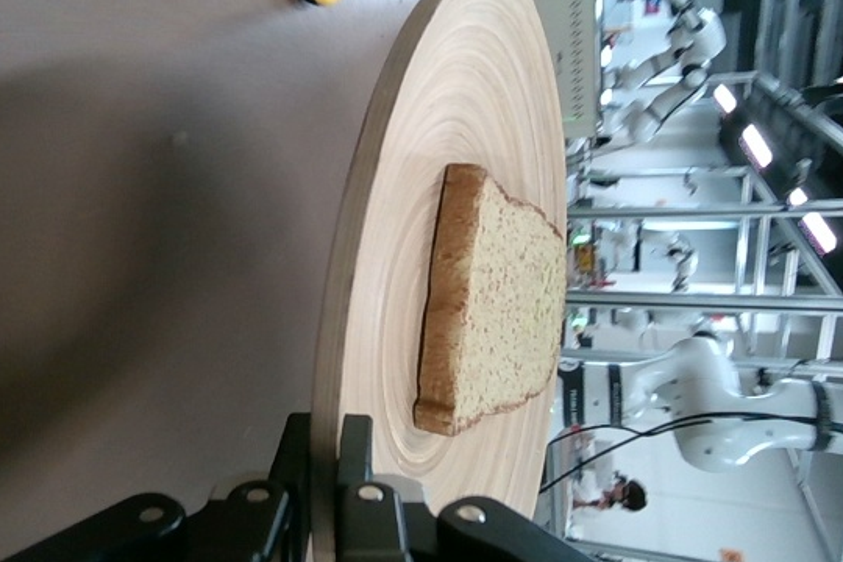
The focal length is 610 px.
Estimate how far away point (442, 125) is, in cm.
23.8
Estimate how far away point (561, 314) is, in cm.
35.0
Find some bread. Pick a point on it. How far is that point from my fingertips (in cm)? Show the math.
Where the fingertips would meet: pixel (327, 472), depth ≈ 16.4 cm
Bread: pixel (497, 264), depth ≈ 26.8 cm
Forward = object depth - fingertip depth = 26.8 - 16.4 = 10.4 cm
Right of the fingertips ≈ 6.9 cm
Down from the fingertips ≈ -5.3 cm
Distance = √(forward² + right² + down²) = √(10.4² + 6.9² + (-5.3)²) = 13.6 cm
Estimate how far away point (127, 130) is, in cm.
24.1
